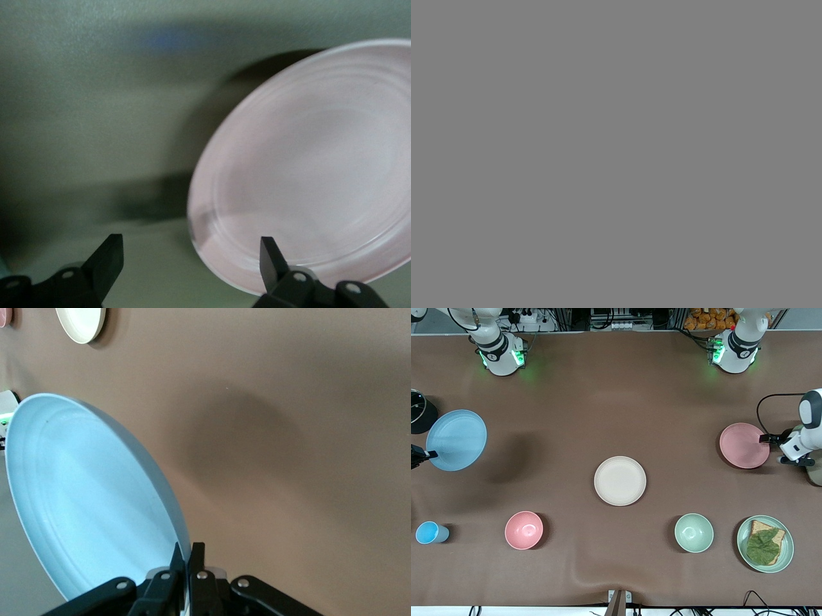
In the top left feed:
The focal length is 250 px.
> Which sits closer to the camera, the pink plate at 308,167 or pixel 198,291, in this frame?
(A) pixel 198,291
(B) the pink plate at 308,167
B
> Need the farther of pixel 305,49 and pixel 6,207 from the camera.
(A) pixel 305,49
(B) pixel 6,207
B
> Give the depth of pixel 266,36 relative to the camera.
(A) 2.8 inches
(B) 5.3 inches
B
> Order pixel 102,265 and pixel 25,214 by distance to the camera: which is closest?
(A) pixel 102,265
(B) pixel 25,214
A
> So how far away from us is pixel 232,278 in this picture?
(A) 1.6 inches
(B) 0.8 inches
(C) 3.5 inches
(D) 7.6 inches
D
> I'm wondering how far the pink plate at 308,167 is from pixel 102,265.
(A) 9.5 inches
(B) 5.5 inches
B
